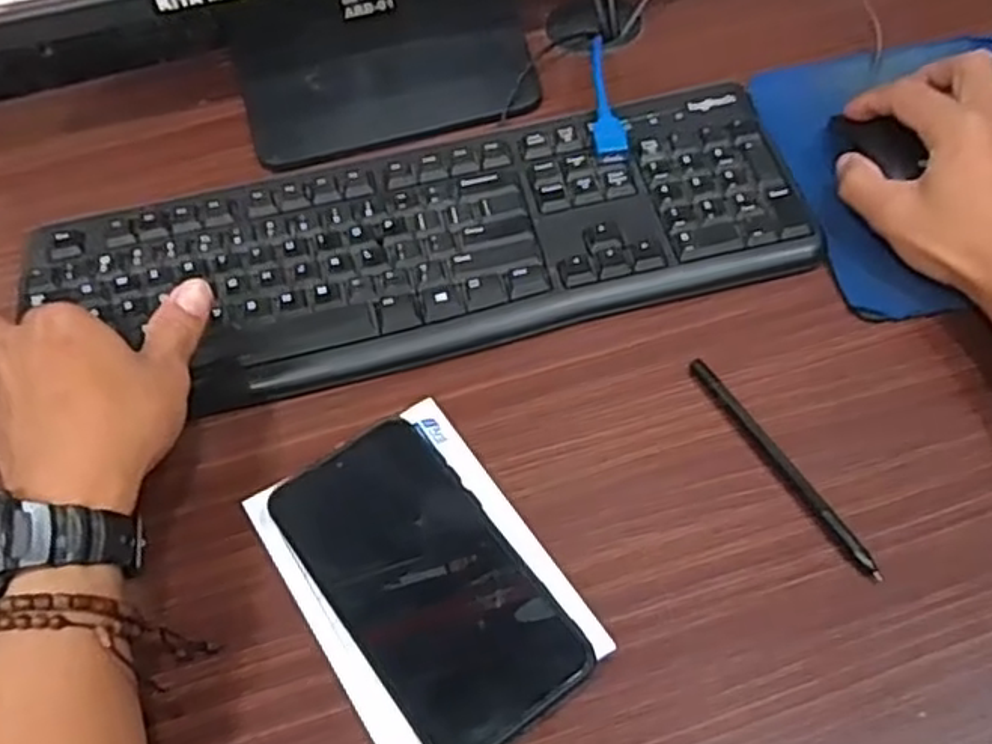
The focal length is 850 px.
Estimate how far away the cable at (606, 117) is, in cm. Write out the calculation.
Edge pixels: (595, 36), (615, 156)
Real size across the view: about 7.3 cm
Size in the image = sqrt((615 - 595)^2 + (156 - 36)^2) = 122 px
Depth = focal length * real size / size in the image = 850 * 7.3 / 122 = 50.9 cm
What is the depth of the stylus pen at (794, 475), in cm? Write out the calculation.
Edge pixels: (690, 362), (879, 580)
Real size across the view: about 13.8 cm
Size in the image = sqrt((879 - 690)^2 + (580 - 362)^2) = 289 px
Depth = focal length * real size / size in the image = 850 * 13.8 / 289 = 40.6 cm
